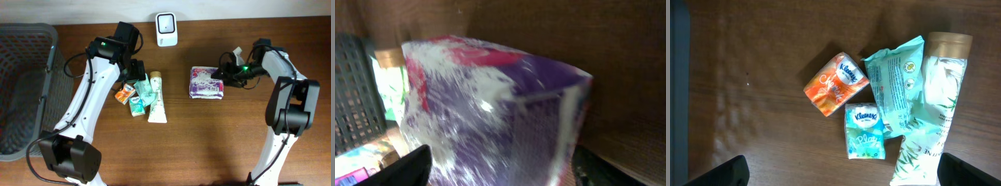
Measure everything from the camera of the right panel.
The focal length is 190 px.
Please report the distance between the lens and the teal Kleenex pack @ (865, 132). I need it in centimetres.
25.1 centimetres.
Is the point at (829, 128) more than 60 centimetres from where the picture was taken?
No.
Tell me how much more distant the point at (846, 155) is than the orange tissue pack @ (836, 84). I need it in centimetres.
4.2 centimetres.
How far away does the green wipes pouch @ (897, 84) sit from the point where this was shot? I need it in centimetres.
22.1 centimetres.
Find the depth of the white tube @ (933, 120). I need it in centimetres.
22.1 centimetres.
